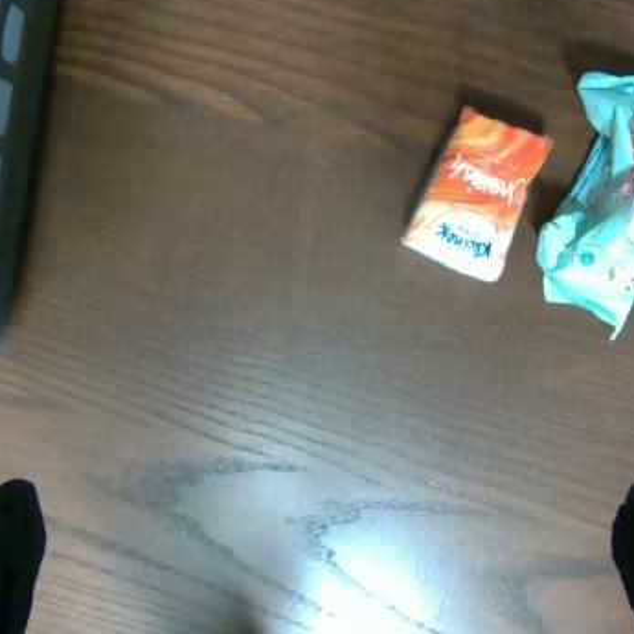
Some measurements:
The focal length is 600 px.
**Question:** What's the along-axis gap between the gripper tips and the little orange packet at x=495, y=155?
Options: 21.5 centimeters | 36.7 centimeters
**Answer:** 21.5 centimeters

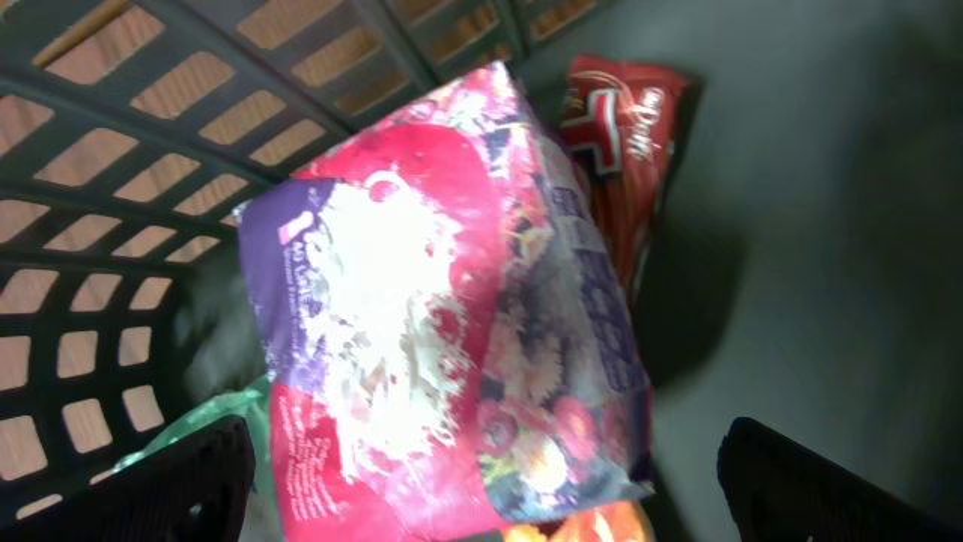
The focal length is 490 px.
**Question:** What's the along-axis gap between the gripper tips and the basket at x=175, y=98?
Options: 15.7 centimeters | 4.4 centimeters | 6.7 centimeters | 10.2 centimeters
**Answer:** 6.7 centimeters

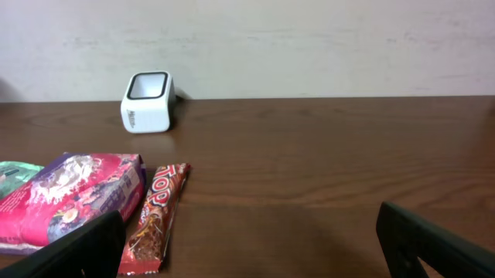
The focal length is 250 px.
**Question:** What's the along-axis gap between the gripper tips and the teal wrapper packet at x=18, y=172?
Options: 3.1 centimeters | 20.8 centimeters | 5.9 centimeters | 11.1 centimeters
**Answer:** 20.8 centimeters

